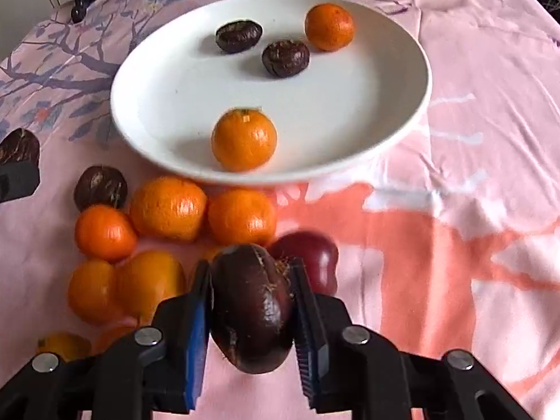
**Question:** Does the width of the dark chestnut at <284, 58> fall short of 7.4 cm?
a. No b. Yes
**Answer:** b

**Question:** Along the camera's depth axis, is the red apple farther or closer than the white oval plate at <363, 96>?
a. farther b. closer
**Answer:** b

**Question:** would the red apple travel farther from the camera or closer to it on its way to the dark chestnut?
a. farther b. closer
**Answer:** a

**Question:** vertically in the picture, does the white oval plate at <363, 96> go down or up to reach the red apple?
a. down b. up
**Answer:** a

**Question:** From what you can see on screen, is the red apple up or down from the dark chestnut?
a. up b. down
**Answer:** b

